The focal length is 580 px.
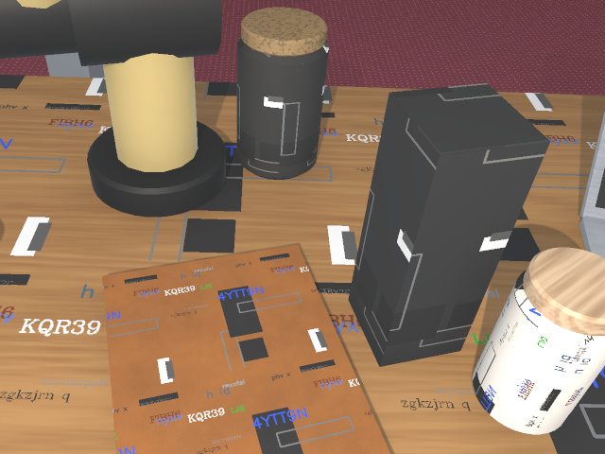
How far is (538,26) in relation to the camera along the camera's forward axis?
265.5 centimetres

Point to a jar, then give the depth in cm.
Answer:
(280,91), 53.4 cm

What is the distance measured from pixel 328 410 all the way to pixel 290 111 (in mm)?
280

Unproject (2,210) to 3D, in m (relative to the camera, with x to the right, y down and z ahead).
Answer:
(-0.287, -0.016, 0.540)

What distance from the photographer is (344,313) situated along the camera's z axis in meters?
0.48

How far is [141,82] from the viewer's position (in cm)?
48.3

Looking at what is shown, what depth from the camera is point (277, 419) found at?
391mm

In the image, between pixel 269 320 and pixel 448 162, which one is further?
pixel 269 320

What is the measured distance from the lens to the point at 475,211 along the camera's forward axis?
0.35 meters

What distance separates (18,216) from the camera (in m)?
0.54

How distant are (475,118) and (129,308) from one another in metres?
0.29

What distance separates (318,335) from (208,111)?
0.36 meters

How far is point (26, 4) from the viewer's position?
0.51m

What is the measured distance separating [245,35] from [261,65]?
0.03 m

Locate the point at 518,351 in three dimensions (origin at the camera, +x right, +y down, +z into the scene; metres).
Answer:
(0.134, 0.077, 0.371)

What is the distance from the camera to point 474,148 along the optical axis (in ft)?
1.05

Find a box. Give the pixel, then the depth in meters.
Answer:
[439, 216], 0.348 meters
